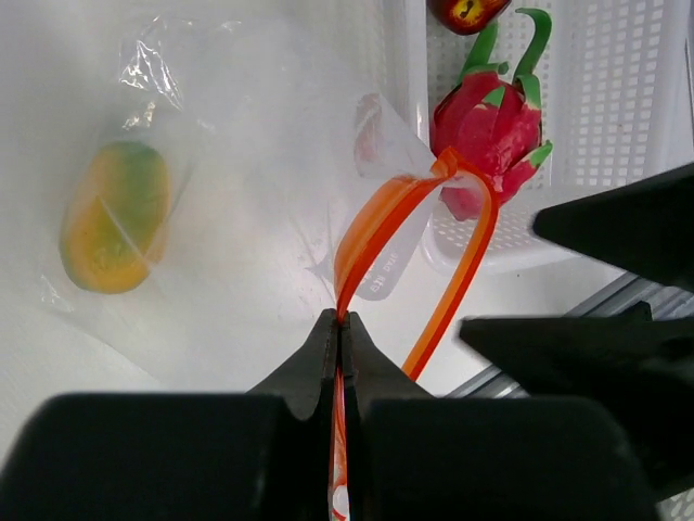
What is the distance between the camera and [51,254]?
0.321m

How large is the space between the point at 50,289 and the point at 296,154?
0.736 feet

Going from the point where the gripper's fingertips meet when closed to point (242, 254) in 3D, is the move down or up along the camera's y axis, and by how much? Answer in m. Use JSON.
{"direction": "up", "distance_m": 0.028}

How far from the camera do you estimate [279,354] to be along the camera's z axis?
1.342 ft

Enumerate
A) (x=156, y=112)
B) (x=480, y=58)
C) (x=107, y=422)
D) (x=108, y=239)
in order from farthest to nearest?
1. (x=480, y=58)
2. (x=156, y=112)
3. (x=108, y=239)
4. (x=107, y=422)

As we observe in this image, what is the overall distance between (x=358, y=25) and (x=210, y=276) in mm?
252

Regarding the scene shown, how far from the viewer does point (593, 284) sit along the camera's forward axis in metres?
0.545

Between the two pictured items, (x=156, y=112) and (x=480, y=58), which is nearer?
(x=156, y=112)

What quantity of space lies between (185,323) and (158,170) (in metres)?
0.132

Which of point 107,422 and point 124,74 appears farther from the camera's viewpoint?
point 124,74

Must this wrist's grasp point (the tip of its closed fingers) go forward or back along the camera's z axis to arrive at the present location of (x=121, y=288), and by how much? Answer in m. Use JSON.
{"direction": "forward", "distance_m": 0.153}

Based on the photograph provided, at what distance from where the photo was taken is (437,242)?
0.335 metres

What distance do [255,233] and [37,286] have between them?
17.2cm

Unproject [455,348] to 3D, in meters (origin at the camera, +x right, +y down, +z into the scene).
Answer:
(0.124, 0.097, 0.487)

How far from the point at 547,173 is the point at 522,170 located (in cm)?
15.1

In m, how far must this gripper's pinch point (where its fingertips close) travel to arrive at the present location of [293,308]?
0.261

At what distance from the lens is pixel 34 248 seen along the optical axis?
316 millimetres

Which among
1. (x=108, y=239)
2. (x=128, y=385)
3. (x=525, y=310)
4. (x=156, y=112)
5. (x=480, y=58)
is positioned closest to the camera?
(x=108, y=239)

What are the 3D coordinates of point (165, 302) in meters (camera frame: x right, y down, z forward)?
(-0.157, 0.032, 0.360)

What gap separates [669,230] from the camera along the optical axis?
0.179 m

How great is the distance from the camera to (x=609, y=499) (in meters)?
0.028

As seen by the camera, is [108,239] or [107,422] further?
[108,239]

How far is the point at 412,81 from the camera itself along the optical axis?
0.947 feet

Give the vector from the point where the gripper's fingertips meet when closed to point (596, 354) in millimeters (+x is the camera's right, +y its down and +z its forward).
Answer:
(79, 9, -19)

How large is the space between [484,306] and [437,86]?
24.5 cm

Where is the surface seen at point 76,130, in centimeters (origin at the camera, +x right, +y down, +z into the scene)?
(-20.1, -9.9, 30.9)

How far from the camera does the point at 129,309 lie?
0.351 meters
